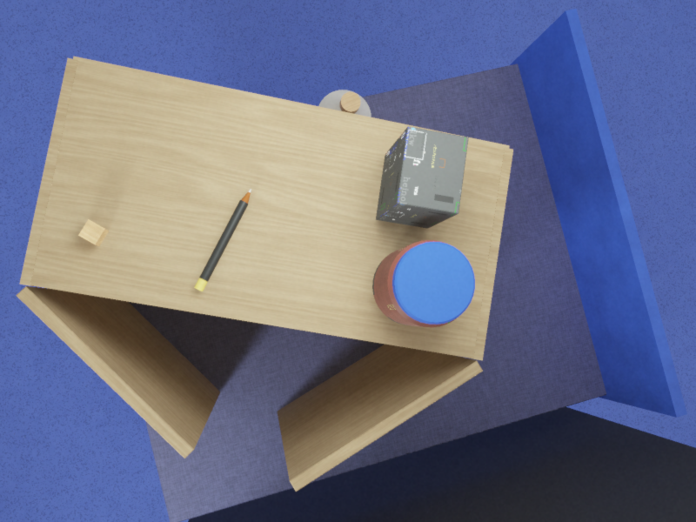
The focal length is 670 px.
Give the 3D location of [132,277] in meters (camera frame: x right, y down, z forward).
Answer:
(-0.236, 0.018, 0.737)

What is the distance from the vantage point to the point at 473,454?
141.0 centimetres

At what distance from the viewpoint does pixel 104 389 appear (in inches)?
80.97

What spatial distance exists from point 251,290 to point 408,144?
0.790 ft

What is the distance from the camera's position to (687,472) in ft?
3.39

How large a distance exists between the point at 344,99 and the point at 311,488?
0.88 metres

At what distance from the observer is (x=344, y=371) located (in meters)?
1.26

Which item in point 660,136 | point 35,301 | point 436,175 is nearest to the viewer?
point 436,175

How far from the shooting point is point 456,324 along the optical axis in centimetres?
78.1

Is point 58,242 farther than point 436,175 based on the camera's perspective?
Yes

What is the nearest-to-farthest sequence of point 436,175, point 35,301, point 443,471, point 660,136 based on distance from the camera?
point 436,175
point 35,301
point 443,471
point 660,136

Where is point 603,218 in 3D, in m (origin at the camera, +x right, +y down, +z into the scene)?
(0.454, -0.075, 1.196)

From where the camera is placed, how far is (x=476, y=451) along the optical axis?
1.42 metres

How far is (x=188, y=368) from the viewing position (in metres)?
1.16

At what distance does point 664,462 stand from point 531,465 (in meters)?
0.24

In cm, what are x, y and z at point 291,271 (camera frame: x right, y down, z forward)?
(-6.4, 1.1, 76.1)

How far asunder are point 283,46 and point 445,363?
5.319 ft

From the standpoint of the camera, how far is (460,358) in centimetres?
83.9

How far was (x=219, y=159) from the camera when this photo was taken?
759 millimetres

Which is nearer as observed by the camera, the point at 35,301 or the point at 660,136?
the point at 35,301

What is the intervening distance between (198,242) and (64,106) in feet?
0.68

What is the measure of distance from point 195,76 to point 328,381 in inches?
51.43
